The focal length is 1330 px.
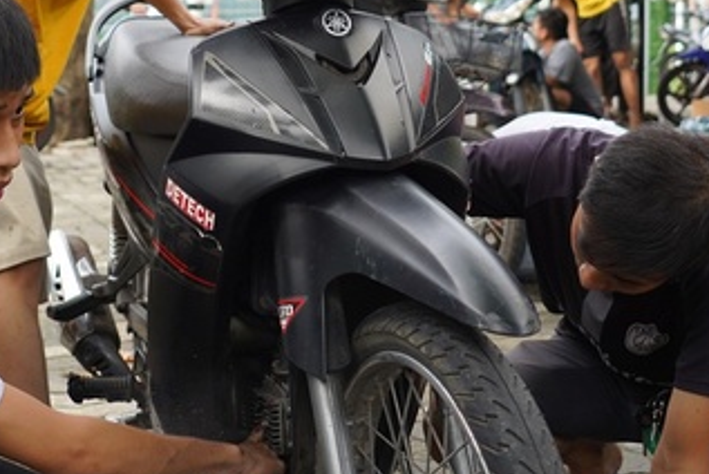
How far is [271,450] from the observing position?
7.63 ft

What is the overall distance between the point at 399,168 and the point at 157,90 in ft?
1.96

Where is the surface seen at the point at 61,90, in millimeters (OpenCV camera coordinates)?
(-2314, -1155, 10334)

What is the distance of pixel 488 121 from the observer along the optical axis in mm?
6181

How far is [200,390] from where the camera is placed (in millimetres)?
2324

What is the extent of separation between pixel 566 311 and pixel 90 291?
1051 millimetres

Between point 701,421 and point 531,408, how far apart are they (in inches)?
20.0

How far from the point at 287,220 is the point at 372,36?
0.34 meters

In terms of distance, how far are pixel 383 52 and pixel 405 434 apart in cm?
60

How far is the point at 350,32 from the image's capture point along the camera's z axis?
2.09 m

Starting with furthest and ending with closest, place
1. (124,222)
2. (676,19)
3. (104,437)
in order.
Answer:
1. (676,19)
2. (124,222)
3. (104,437)

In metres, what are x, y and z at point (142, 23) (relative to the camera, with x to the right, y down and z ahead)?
(-0.45, -0.45, 2.76)

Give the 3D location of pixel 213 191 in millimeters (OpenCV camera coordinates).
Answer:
(-221, -72, 2070)

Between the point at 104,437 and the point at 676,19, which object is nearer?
the point at 104,437

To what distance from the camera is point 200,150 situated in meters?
2.10

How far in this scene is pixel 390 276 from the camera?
1855 mm

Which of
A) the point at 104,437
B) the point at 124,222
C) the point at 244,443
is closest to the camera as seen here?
the point at 104,437

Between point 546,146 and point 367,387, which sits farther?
point 546,146

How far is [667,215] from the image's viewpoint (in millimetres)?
2025

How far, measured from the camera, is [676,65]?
38.8 feet

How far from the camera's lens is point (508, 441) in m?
1.75

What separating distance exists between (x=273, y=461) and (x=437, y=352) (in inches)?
21.7

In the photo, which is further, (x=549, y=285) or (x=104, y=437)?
(x=549, y=285)
